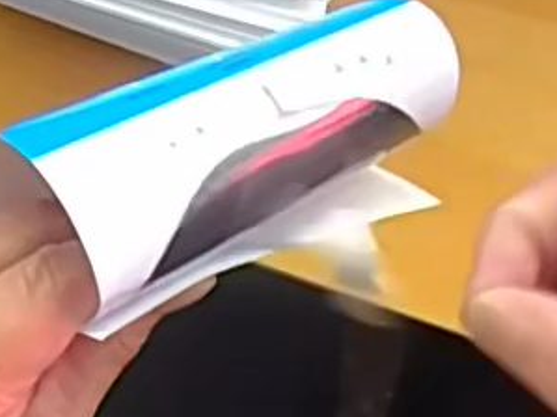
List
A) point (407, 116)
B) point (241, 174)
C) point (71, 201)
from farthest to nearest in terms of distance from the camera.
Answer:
1. point (407, 116)
2. point (241, 174)
3. point (71, 201)

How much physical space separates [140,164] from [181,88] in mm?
24

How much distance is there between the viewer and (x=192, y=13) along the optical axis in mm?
357

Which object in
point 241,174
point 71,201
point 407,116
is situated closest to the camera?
point 71,201

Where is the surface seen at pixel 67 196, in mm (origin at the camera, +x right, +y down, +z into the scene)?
(-43, -3, 217)

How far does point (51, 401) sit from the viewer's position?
24.6 cm

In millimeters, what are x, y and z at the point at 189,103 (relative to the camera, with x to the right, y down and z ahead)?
(-20, -24, 243)

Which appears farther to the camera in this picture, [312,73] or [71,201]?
[312,73]

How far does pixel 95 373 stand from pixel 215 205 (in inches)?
2.05

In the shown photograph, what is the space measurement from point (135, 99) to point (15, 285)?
0.162 ft

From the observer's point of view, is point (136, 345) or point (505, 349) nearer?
point (505, 349)

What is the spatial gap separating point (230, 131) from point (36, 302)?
0.058m

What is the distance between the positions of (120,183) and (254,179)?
0.033 m

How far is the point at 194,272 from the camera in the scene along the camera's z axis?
241mm

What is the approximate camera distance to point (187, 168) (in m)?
0.234

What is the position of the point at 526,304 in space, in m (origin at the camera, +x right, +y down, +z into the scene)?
(0.049, 0.019, 0.220)

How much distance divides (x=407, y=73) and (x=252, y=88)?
0.045 metres

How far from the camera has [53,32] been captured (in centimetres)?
38.0

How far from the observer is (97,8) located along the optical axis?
0.362 meters

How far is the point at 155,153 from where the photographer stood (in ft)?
0.764

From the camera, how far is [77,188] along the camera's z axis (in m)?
0.219

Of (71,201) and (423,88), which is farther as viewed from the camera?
(423,88)

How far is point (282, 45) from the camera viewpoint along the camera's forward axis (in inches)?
10.23
